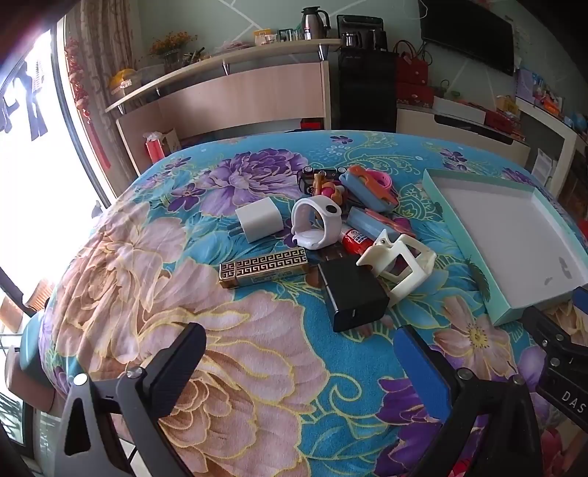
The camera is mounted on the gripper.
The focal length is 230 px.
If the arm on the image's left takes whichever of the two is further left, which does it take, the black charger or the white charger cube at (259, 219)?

The white charger cube

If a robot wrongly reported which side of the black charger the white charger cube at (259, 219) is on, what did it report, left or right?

Right

